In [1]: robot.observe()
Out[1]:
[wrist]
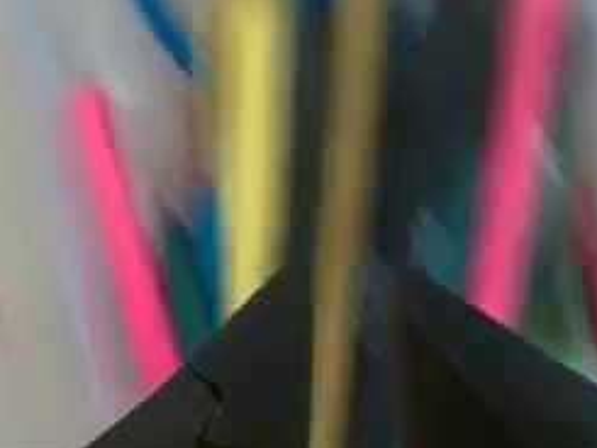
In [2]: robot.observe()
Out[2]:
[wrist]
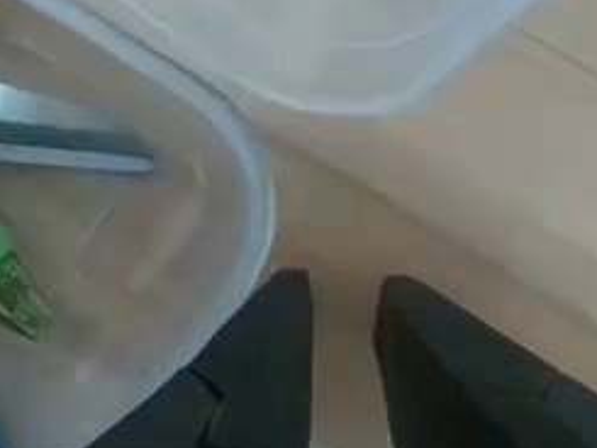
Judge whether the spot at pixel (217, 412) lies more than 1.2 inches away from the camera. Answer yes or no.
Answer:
Yes.
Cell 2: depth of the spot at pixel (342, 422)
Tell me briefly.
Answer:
Its depth is about 4.5 inches.
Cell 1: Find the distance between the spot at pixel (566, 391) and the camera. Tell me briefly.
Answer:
The spot at pixel (566, 391) sits about 2.9 inches away.
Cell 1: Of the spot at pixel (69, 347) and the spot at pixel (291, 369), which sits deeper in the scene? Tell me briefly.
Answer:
The spot at pixel (69, 347) sits farther back.
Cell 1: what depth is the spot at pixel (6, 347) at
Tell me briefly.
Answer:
About 8.0 inches from the camera.
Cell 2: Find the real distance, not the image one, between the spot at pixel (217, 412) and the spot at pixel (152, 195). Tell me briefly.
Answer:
approx 2.3 inches
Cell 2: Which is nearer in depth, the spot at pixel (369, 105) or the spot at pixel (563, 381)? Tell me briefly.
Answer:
The spot at pixel (563, 381), I think.
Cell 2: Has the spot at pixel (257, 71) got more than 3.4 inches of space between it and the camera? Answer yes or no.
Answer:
Yes.
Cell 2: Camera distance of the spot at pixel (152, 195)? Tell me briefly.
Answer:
4.7 inches, roughly.
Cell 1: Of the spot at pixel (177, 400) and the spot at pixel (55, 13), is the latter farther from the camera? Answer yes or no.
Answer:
Yes.
